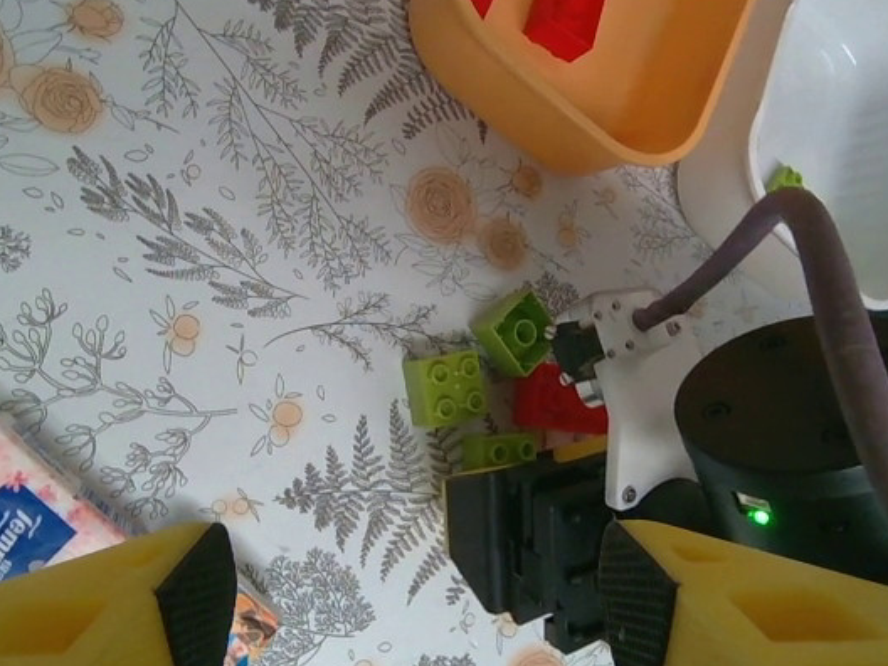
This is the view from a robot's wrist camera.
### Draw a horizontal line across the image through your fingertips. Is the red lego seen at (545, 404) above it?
yes

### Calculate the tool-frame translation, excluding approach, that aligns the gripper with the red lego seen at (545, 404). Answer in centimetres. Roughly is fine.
right 7 centimetres, then down 11 centimetres

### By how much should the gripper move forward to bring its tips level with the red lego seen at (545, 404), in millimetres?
202 millimetres

